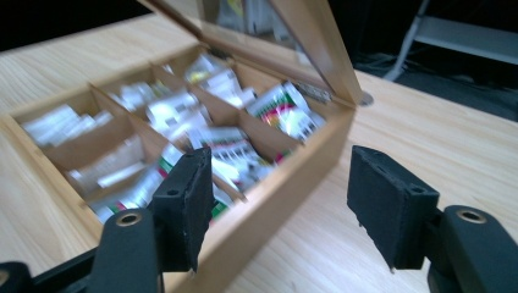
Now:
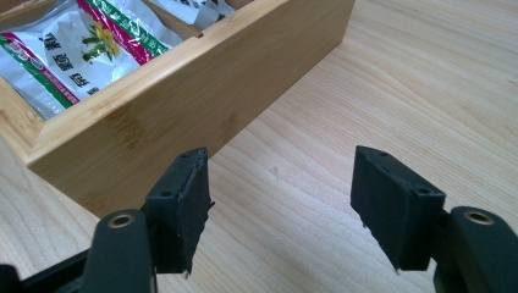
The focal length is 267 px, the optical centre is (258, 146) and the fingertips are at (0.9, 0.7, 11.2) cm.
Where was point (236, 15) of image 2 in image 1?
[267, 179]
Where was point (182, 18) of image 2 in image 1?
[229, 182]
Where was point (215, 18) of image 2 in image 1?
[252, 181]
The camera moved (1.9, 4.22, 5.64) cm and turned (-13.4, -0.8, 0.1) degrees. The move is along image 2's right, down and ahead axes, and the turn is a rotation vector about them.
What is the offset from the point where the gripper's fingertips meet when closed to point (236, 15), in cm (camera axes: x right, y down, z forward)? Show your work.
In image 1: (267, 179)
Lens distortion: small
Without the rotation = (267, 179) rotated by (13.4, 0.8, -0.1) degrees = (271, 116)
Shift in y = 116 - 15 = 101 px
Pixels from centre = 116 - 146 = -30 px
Depth = (focal length × move down - pixels from centre × move ahead) / shift = (267 × 4.22 - (-30) × 5.64) / 101 = (1126.74 - (-169.2)) / 101 = 1295.94 / 101 = 12.8 cm
Right of the camera = (x - centre x) × depth / focal length = (236 - 258) × 12.8 / 267 = -1.1 cm
Down from the camera = (y - centre y) × depth / focal length = (15 - 146) × 12.8 / 267 = -6.3 cm
From the fingertips = (right, down, depth) - fingertips = (-1.1, -6.3, 12.8) - (0.9, 0.7, 11.2) = (-2.0, -7.0, 1.6) cm
Between the fingers? no
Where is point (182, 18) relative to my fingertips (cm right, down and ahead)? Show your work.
In image 1: (229, 182)
Lens distortion: small
Without the rotation = (229, 182) rotated by (13.4, 0.8, -0.1) degrees = (233, 119)
Shift in y = 119 - 18 = 101 px
Pixels from centre = 119 - 146 = -27 px
Depth = (focal length × move down - pixels from centre × move ahead) / shift = (267 × 4.22 - (-27) × 5.64) / 101 = (1126.74 - (-152.28)) / 101 = 1279.02 / 101 = 12.7 cm
Right of the camera = (x - centre x) × depth / focal length = (182 - 258) × 12.7 / 267 = -3.6 cm
Down from the camera = (y - centre y) × depth / focal length = (18 - 146) × 12.7 / 267 = -6.1 cm
From the fingertips = (right, down, depth) - fingertips = (-3.6, -6.1, 12.7) - (0.9, 0.7, 11.2) = (-4.5, -6.8, 1.5) cm
Between the fingers? no
